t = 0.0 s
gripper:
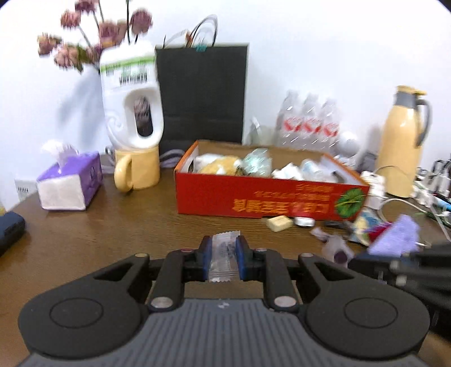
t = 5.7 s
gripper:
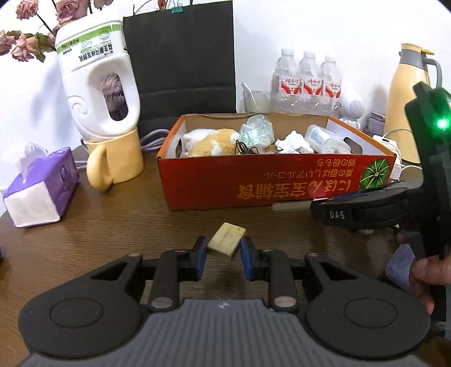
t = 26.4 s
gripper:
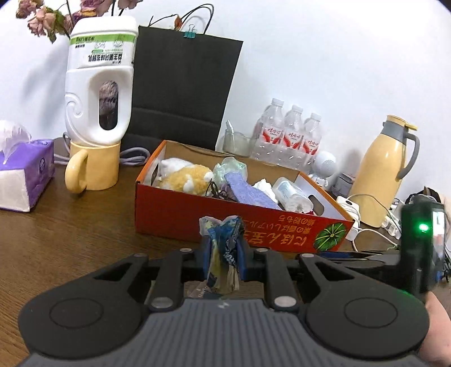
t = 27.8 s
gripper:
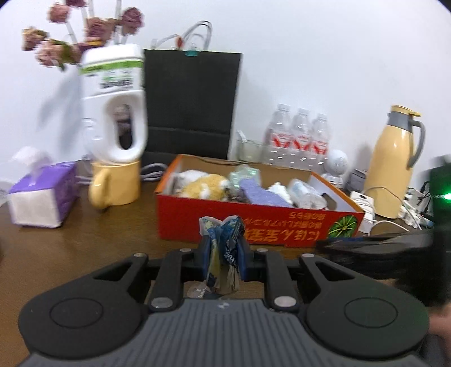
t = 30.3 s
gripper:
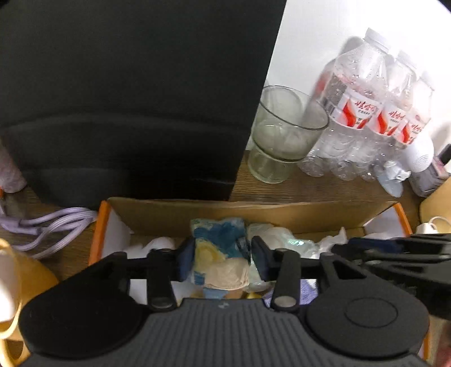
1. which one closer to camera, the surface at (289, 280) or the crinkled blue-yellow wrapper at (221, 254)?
That would be the surface at (289, 280).
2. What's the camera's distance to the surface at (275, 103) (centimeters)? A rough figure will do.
23cm or so.
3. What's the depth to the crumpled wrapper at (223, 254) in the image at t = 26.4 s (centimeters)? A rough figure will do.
Close to 13cm.
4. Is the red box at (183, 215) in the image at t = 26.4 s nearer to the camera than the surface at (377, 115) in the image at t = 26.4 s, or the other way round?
The nearer one is the red box at (183, 215) in the image at t = 26.4 s.
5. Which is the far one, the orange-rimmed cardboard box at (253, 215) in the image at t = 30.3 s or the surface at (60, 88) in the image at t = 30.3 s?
The orange-rimmed cardboard box at (253, 215) in the image at t = 30.3 s.
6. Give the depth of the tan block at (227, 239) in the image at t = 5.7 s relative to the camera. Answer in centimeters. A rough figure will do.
Around 16cm.
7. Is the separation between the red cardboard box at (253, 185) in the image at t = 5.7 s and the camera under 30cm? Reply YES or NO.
YES
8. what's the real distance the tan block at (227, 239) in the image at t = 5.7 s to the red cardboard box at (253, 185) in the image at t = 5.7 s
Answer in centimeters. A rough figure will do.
10cm
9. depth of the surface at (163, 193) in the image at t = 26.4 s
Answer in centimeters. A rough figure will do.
23cm.
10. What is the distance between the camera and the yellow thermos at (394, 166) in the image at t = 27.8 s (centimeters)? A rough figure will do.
I'd say 42cm.
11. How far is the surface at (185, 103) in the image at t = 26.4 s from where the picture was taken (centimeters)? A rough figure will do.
43cm.
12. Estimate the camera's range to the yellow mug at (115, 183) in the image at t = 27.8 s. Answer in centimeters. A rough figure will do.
It's about 33cm away.
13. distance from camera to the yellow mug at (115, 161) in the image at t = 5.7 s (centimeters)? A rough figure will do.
Looks like 30cm.
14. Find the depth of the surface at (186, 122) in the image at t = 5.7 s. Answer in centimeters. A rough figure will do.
Roughly 41cm from the viewpoint.
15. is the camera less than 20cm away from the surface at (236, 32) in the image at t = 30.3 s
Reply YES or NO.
YES
